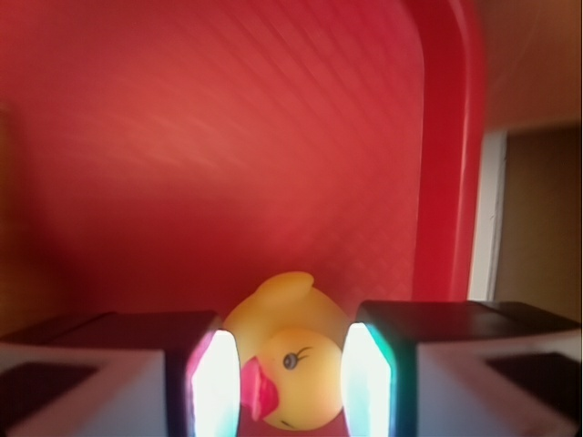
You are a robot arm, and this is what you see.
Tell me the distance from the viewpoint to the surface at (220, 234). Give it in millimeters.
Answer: About 106 millimeters.
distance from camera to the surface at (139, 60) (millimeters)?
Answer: About 91 millimeters.
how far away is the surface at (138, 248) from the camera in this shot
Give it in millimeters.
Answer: About 97 millimeters.
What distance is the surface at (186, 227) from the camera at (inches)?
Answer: About 4.0 inches.
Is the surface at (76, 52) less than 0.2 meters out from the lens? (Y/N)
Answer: Y.
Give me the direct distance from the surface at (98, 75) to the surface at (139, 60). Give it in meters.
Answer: About 0.013 meters.
